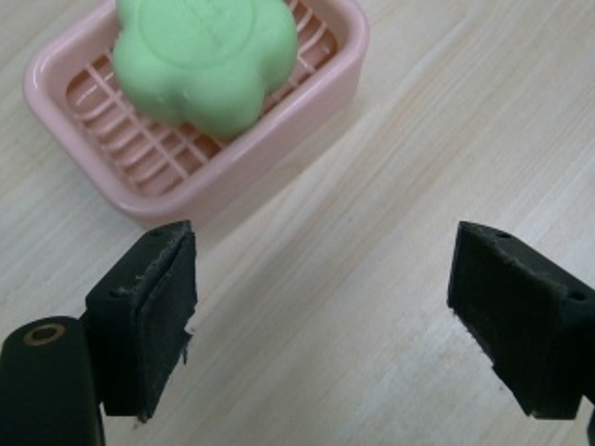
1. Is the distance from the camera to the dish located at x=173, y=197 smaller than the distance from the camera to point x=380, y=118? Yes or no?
yes
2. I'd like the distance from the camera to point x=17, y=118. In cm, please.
Approximately 17.6 centimetres.
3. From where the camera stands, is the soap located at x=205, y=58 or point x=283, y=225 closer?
That would be the soap located at x=205, y=58.
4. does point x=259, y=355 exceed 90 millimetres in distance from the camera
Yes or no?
yes
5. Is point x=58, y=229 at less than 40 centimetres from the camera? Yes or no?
yes
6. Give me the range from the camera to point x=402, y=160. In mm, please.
It's roughly 181 millimetres from the lens.
